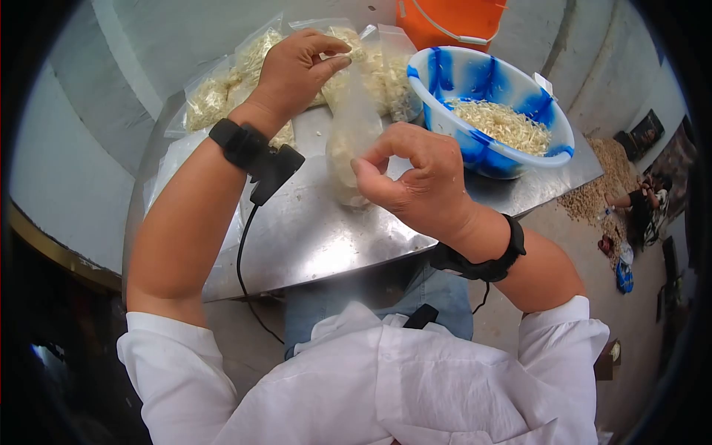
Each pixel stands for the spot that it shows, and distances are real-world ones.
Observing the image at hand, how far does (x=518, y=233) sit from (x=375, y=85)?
1.323 feet

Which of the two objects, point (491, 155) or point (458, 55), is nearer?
point (491, 155)

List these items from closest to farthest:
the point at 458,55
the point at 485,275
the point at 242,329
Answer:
the point at 485,275 < the point at 458,55 < the point at 242,329

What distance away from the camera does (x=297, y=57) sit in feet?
0.532

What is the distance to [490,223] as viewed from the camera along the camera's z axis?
0.568 feet

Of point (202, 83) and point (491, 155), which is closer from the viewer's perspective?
point (491, 155)

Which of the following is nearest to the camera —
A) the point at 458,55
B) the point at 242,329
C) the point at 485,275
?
the point at 485,275

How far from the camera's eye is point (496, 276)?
18.8cm

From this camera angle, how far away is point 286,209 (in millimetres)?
370

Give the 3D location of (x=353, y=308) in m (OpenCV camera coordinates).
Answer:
(-0.007, 0.189, 0.446)

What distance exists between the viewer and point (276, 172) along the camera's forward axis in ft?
0.732

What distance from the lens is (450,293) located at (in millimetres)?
454

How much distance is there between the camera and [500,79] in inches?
16.54

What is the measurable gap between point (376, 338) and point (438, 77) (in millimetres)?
544

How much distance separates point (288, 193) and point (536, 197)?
1.635 feet

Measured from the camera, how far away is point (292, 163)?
22.8cm

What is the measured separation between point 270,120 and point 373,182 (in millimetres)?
109

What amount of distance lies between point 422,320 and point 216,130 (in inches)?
15.70

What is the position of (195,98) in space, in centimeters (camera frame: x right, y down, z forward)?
(-41.9, -30.6, 41.7)

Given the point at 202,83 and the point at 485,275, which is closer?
the point at 485,275

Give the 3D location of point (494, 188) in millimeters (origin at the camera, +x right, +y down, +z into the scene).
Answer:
(271, -56, 389)

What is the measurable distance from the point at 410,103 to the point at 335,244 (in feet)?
1.018

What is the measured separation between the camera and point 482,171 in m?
0.370
